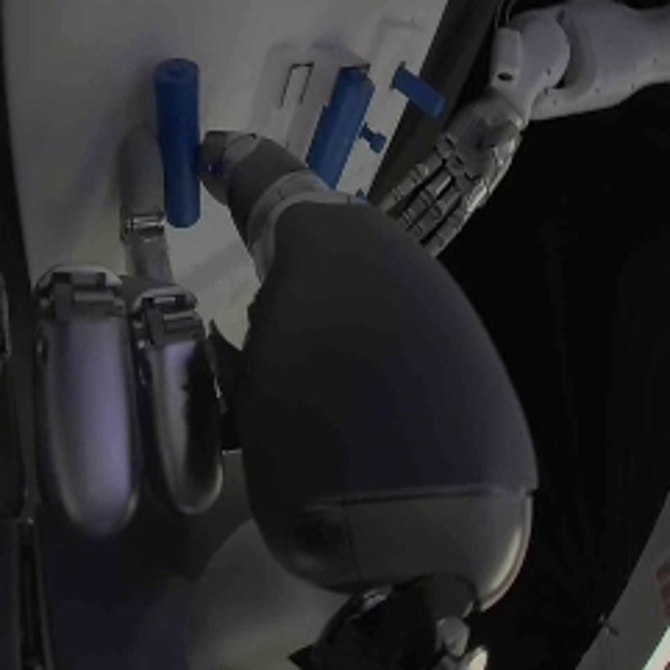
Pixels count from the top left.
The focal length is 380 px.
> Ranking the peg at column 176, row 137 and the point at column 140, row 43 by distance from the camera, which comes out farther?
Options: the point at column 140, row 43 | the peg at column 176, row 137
the peg at column 176, row 137
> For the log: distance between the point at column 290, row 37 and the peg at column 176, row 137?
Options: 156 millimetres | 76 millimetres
76 millimetres
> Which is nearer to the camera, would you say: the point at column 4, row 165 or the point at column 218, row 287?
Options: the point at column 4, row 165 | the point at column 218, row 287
the point at column 4, row 165
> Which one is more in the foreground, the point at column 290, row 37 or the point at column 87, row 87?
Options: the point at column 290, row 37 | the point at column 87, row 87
the point at column 87, row 87
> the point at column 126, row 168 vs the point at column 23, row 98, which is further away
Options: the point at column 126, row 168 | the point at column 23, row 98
the point at column 126, row 168
